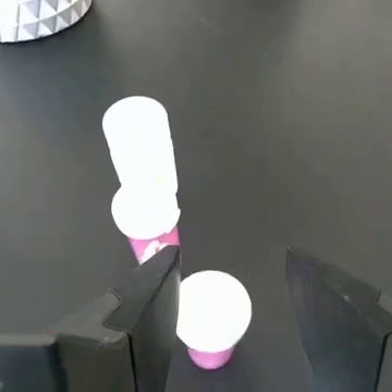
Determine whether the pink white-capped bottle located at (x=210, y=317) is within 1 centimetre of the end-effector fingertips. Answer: no
